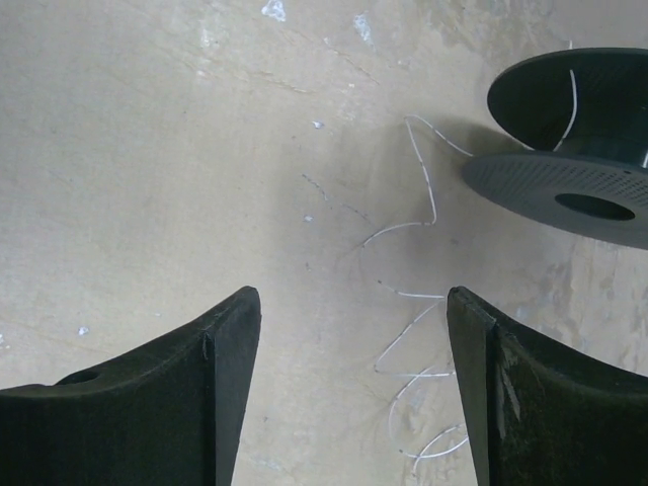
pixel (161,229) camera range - 12 inches
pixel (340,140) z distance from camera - 13 inches
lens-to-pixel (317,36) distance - 13 inches
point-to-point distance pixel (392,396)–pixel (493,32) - 13 inches
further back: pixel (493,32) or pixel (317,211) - Pixel (493,32)
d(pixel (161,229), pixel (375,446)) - 10 inches
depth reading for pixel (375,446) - 14 inches
